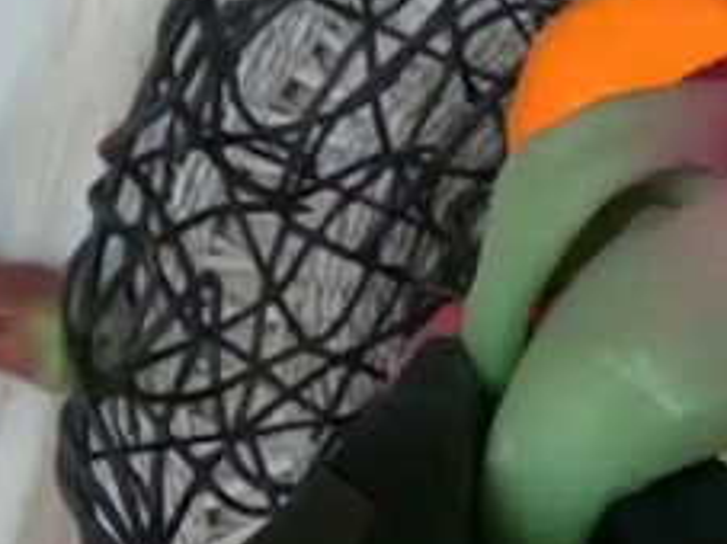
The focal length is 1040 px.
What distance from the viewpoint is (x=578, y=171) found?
3.62 inches

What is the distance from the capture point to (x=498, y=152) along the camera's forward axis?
11.94 inches

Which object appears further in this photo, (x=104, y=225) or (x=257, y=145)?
(x=257, y=145)

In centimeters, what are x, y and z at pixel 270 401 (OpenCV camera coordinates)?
(-2.5, 3.5, 28.5)

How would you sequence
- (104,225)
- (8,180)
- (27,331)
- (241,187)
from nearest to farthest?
(104,225) → (241,187) → (27,331) → (8,180)

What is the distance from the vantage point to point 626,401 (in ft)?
0.251

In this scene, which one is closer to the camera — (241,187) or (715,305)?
(715,305)

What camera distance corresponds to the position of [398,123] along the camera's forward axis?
0.292m

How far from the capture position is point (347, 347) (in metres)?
0.305

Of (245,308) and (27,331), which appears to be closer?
(245,308)

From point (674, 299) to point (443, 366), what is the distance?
25 millimetres

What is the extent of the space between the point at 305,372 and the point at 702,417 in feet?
0.746

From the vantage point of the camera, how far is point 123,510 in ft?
0.804

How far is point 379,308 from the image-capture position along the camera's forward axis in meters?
0.304

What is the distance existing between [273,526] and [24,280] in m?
0.309

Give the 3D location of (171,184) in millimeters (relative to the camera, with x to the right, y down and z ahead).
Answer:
(-46, -21, 250)

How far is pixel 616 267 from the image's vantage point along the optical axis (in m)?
0.084

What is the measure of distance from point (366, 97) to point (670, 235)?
0.196 metres

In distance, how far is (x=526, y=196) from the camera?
0.096m

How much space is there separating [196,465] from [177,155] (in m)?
0.078

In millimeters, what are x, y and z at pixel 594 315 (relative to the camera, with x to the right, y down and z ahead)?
(18, 3, 82)

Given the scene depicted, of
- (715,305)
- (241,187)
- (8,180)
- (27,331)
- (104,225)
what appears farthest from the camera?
(8,180)

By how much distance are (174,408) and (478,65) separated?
0.403 feet
